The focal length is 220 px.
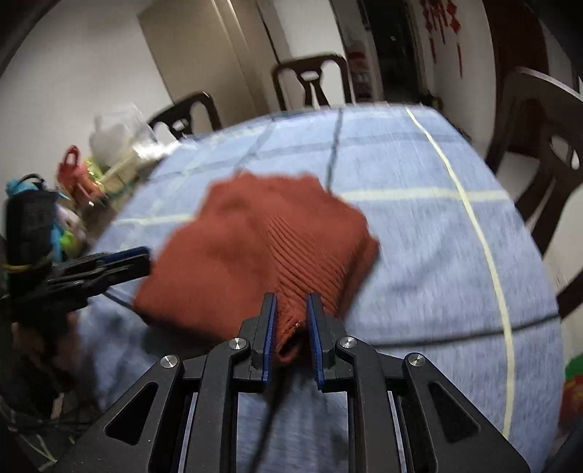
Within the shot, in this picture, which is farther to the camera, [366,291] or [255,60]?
[255,60]

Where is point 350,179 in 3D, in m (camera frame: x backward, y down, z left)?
(-0.273, -0.085, -0.078)

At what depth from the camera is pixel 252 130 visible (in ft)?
1.76

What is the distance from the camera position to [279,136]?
1.493ft

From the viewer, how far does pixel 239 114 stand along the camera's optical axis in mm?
1170

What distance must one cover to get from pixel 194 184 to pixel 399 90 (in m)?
3.86

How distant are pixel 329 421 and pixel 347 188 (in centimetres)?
24.1

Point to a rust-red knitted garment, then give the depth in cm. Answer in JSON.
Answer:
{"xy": [248, 237], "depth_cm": 17.2}

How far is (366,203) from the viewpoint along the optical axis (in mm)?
233

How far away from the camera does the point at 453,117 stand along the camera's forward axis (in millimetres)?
1942

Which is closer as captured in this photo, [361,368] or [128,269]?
[361,368]

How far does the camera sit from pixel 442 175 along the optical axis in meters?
0.23

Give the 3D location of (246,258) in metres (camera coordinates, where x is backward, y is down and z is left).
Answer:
(-0.161, 0.010, 0.031)

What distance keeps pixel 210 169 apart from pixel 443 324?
472mm

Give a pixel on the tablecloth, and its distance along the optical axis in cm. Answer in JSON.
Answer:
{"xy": [419, 255], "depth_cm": 17.1}

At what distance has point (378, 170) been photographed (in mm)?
270

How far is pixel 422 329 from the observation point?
0.13 m

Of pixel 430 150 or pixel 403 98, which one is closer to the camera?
pixel 430 150
